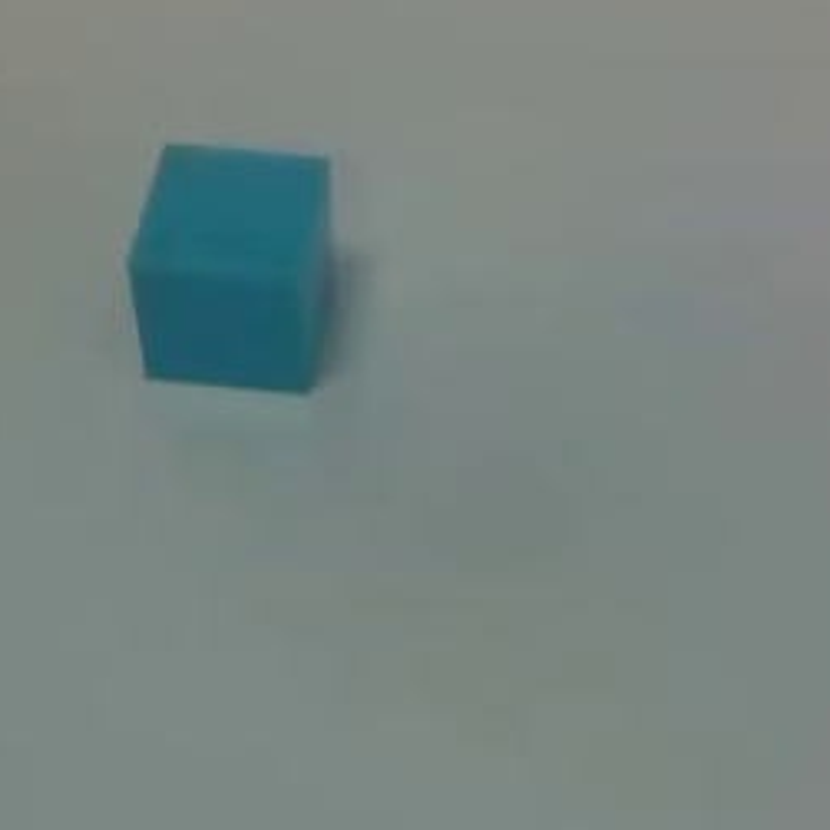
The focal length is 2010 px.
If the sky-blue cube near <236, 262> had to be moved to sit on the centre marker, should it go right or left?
right

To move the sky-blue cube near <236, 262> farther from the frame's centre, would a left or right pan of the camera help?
right

